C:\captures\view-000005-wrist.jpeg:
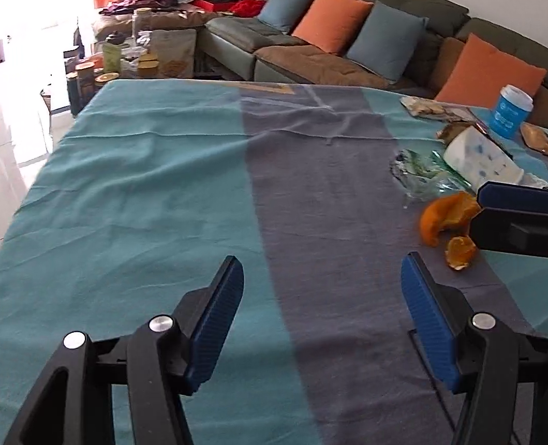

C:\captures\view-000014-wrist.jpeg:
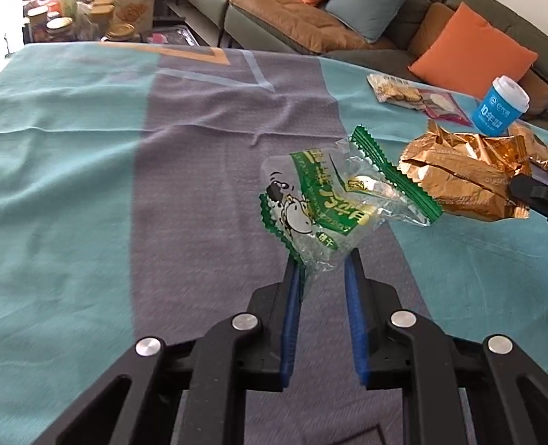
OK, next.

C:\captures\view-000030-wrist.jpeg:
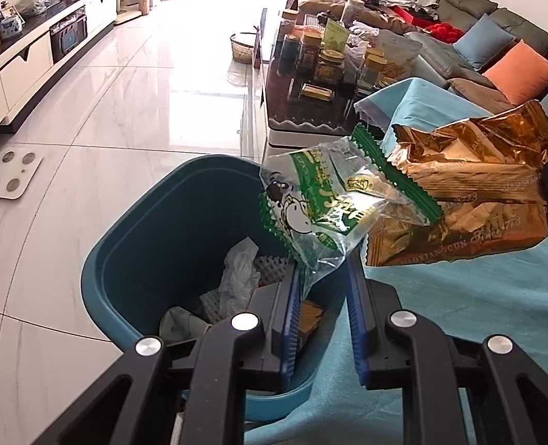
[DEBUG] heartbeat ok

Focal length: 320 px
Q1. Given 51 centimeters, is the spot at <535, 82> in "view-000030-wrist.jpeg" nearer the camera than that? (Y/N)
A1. N

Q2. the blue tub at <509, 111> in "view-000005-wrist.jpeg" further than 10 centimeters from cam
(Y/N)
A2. Y

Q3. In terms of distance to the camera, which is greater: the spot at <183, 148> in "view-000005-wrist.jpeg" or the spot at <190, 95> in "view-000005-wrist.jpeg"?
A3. Of the spot at <183, 148> in "view-000005-wrist.jpeg" and the spot at <190, 95> in "view-000005-wrist.jpeg", the more remote from the camera is the spot at <190, 95> in "view-000005-wrist.jpeg".

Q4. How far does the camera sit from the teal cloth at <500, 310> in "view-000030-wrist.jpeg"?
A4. The camera's distance to the teal cloth at <500, 310> in "view-000030-wrist.jpeg" comes out to 18.0 centimeters.

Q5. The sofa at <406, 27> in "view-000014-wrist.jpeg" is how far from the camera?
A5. Measured from the camera, the sofa at <406, 27> in "view-000014-wrist.jpeg" is 118.7 centimeters away.

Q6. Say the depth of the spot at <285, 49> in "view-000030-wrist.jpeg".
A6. The depth of the spot at <285, 49> in "view-000030-wrist.jpeg" is 103.1 centimeters.

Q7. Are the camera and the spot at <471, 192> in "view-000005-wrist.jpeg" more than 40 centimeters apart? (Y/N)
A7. N

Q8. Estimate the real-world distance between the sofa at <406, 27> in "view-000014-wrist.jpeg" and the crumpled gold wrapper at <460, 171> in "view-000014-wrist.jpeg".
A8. The sofa at <406, 27> in "view-000014-wrist.jpeg" and the crumpled gold wrapper at <460, 171> in "view-000014-wrist.jpeg" sit about 142.5 centimeters from each other.

